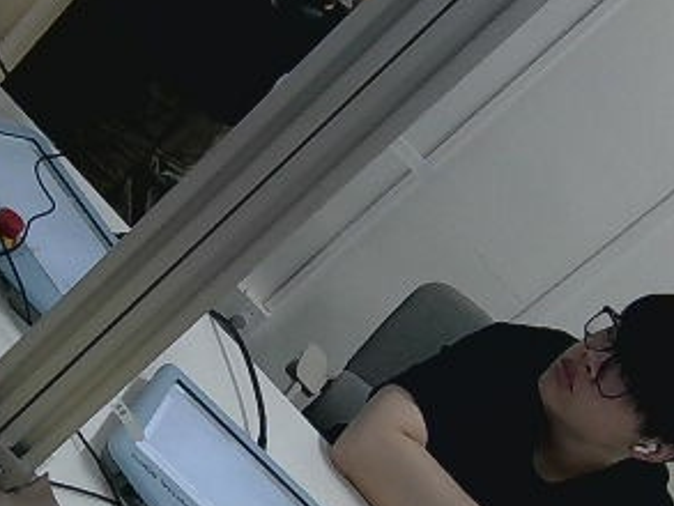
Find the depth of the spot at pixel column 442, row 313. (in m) About 1.91 m.
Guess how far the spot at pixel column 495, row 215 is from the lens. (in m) About 2.48 m.
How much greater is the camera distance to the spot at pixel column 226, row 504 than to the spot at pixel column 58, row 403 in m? About 0.38 m.
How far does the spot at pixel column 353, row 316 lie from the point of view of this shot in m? About 2.58 m.
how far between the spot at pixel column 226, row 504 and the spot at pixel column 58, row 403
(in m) About 0.41 m.
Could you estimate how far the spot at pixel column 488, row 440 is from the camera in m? About 1.37 m.
